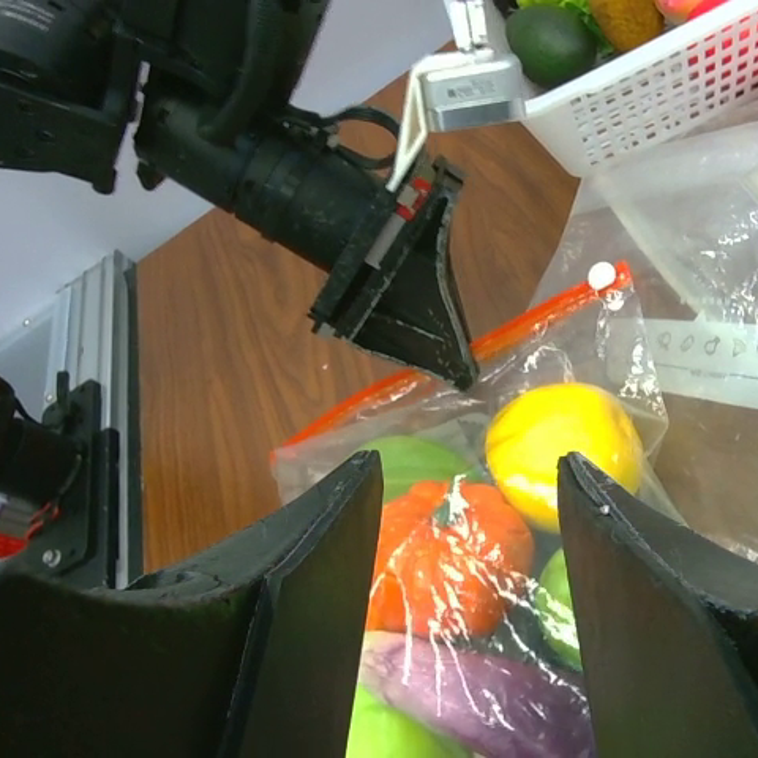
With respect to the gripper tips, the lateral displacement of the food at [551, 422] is 0.040 meters right.
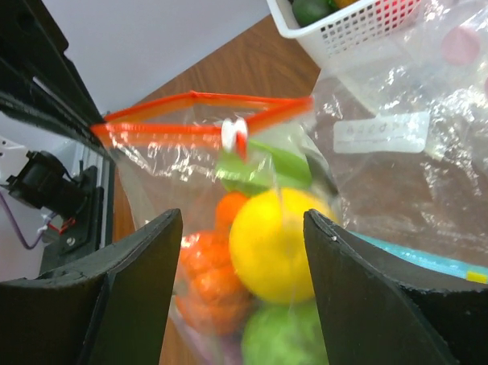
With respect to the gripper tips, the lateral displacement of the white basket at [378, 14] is 0.177 meters right.
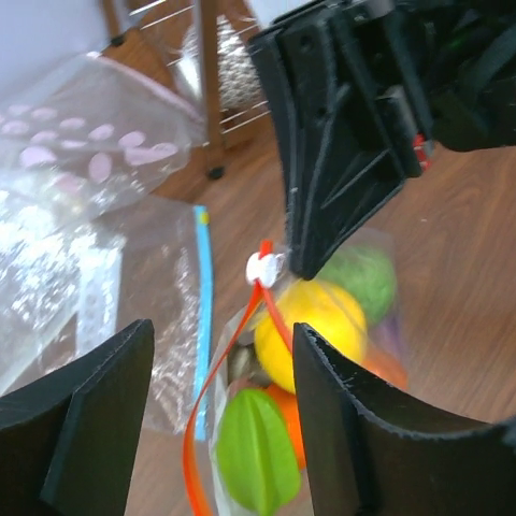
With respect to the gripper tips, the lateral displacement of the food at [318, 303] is 0.057 meters right.
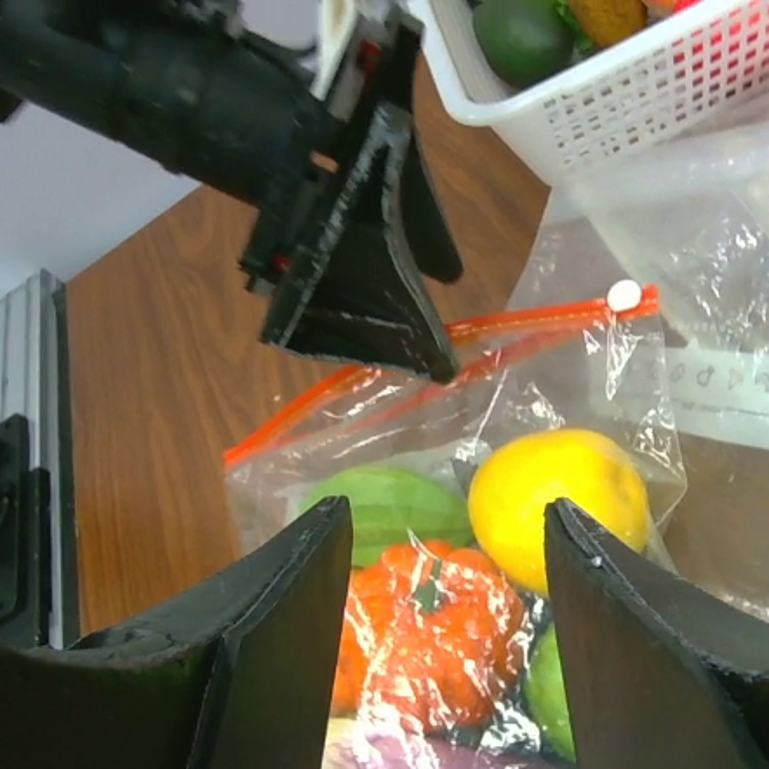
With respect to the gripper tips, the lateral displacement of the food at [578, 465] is 0.056 meters right.
